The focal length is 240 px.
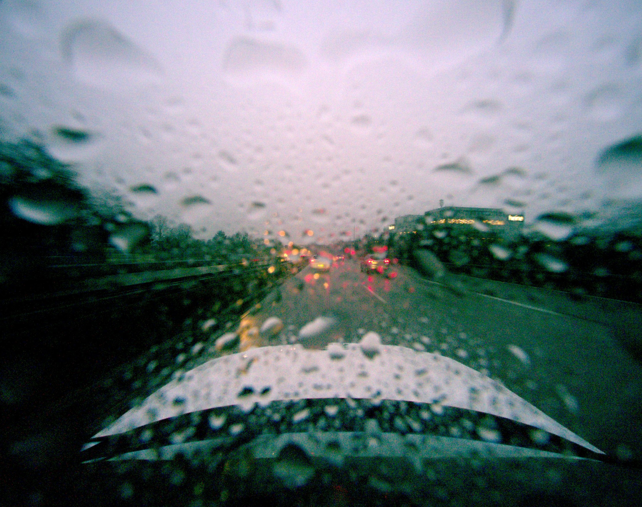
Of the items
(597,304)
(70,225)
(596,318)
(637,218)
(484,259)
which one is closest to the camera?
(596,318)

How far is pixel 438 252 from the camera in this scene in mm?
27126

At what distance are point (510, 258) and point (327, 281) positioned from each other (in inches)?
570

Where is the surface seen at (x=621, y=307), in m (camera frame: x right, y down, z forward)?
(7.99, 1.47, 6.49)

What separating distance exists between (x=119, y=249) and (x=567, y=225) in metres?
54.4

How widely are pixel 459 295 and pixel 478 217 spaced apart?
20.3m

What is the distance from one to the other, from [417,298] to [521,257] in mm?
12499

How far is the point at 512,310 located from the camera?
20.7 feet

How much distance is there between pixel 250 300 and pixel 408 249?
3122 cm

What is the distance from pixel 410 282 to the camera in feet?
40.2

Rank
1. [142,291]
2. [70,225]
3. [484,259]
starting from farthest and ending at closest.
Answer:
[70,225] → [484,259] → [142,291]

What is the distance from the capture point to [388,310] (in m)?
6.43

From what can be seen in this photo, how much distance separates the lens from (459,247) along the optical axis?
22.7 meters

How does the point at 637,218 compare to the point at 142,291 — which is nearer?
the point at 142,291

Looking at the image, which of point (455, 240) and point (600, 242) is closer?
point (600, 242)

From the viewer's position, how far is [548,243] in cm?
1485

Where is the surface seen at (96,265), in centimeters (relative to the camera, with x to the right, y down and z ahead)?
(-383, 22, 402)

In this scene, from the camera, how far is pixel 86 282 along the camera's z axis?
371 cm

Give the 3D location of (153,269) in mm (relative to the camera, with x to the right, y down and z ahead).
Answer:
(-3667, 368, 5133)

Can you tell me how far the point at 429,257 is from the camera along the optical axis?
28.7 m

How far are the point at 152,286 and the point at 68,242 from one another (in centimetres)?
2000

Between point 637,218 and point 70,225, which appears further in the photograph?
point 70,225

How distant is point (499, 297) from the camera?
7.99m
